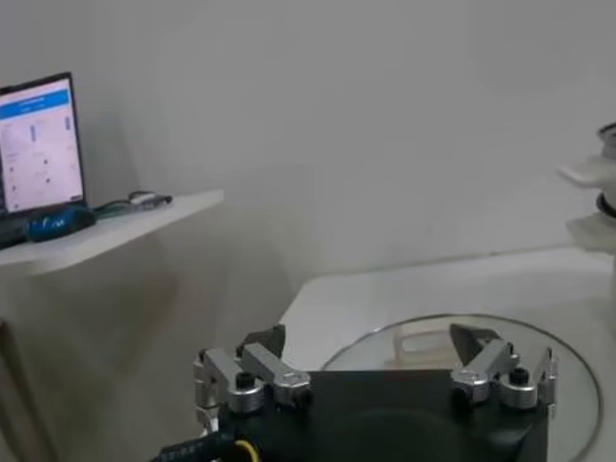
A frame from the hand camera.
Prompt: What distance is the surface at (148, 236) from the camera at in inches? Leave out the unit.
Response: 35.1

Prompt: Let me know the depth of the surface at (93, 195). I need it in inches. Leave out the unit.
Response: 35.3

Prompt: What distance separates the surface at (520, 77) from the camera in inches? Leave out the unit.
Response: 24.7

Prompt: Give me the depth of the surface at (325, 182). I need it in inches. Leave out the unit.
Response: 29.9

